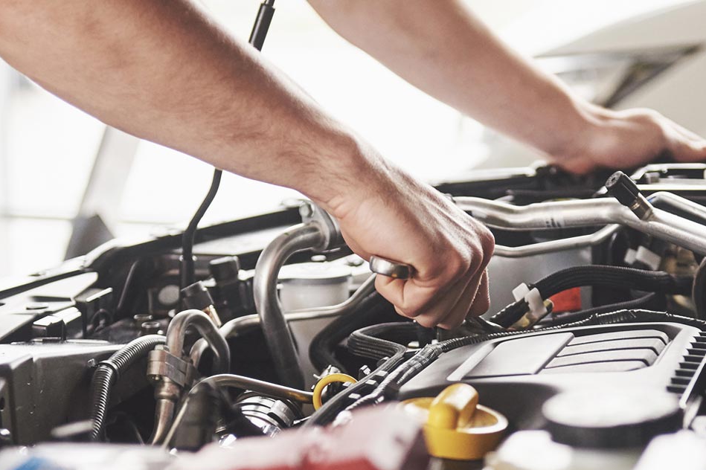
**Question:** The plastic engine cover or the black wire near column 190, row 233: which one is farther away from the camera?
**Answer:** black wire

**Question:** Okay, the metal pipe near column 623, row 217 versus the yellow oil cap: which one's closer to the camera?
**Answer:** yellow oil cap

**Question:** Does the yellow oil cap measure wider than 20 centimeters across? (Y/N)
**Answer:** N

**Question:** What width must the gripper clear to close on the coolant hose near column 271, row 303? (in cm)
**Answer:** 3

**Question:** the depth at the coolant hose near column 271, row 303? (in cm)
**Answer:** 120

